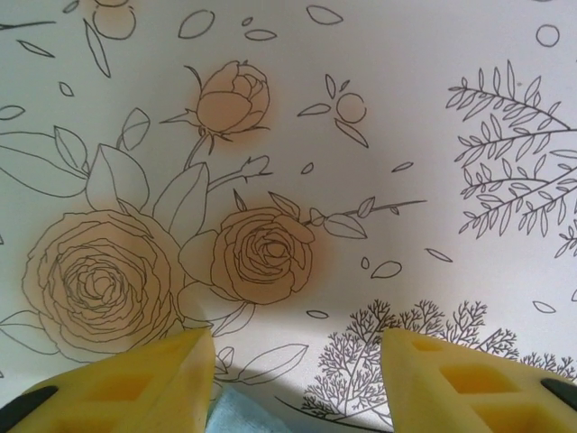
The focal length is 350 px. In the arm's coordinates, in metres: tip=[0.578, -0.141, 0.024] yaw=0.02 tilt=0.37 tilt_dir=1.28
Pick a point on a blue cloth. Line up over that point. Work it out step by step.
Blue cloth: pixel (235, 412)
Spot straight below the gripper: (297, 341)
Error right in the image ≈ -0.017 m
Error up in the image ≈ -0.020 m
Image right, in the arm's axes = (cos(yaw), sin(yaw)) = (cos(0.02), sin(0.02)) = (1.000, 0.020)
Image up, in the arm's axes = (-sin(yaw), cos(yaw)) = (-0.020, 1.000)
Move = error right × image right + error up × image up = -0.017 × (1.000, 0.020) + (-0.020) × (-0.020, 1.000) = (-0.017, -0.020) m
Target = tip + move = (0.578, -0.141) + (-0.017, -0.020) = (0.561, -0.161) m
Length of the move = √((-0.017)² + (-0.020)²) = 0.026 m
Lined up to begin with (within 0.02 m)? 0.026 ≥ 0.02, so no
